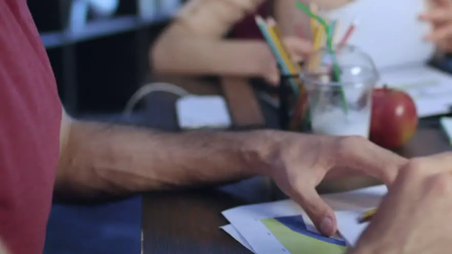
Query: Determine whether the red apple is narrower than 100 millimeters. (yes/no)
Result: Yes
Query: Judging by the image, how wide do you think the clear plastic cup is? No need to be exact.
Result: 102 millimeters
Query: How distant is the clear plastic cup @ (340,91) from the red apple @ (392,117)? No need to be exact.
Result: 73 millimeters
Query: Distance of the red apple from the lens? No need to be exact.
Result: 1063 millimeters
